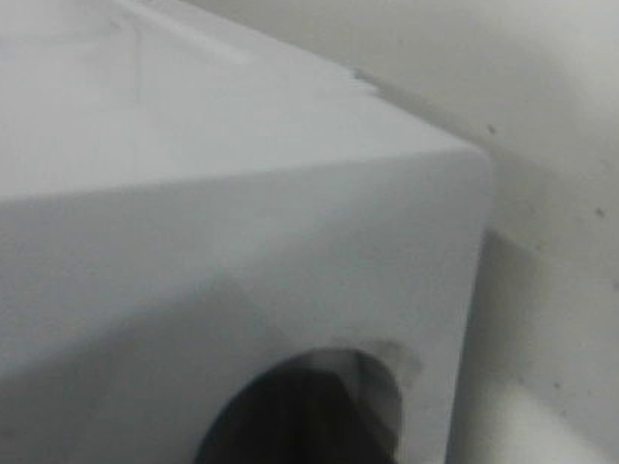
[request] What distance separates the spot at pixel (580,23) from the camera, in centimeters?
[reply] Around 11.5 cm.
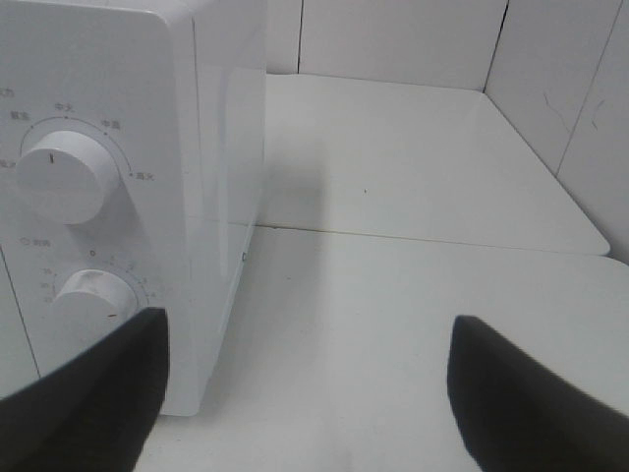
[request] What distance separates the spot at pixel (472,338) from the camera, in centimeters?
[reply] Around 10.5 cm.
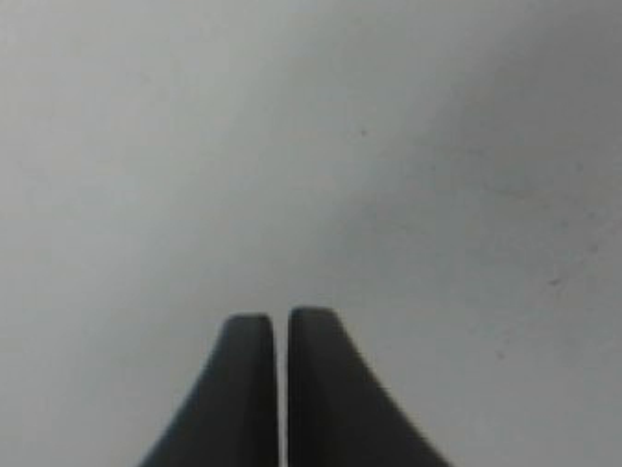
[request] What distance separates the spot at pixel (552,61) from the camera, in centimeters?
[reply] Around 21.2 cm.
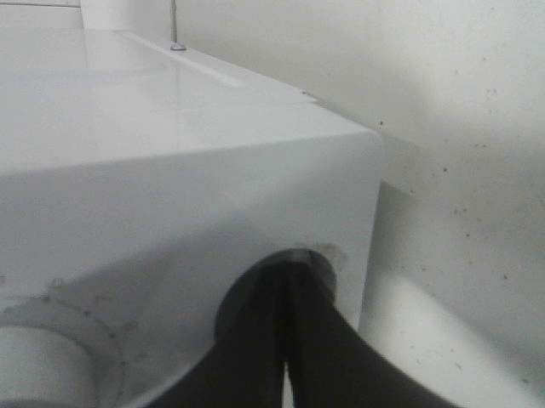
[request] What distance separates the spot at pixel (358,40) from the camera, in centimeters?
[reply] Around 14.0 cm.
